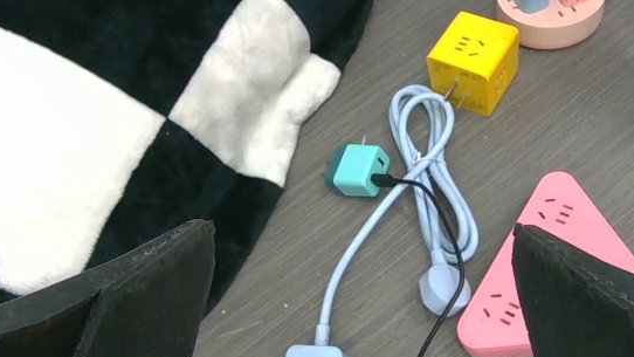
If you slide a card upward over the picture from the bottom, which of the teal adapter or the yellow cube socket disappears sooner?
the teal adapter

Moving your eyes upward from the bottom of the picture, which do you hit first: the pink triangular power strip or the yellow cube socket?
the pink triangular power strip

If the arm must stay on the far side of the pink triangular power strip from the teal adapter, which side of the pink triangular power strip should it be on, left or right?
right

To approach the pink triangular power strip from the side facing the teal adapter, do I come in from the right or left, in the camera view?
left

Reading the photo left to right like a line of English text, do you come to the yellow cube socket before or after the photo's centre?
after

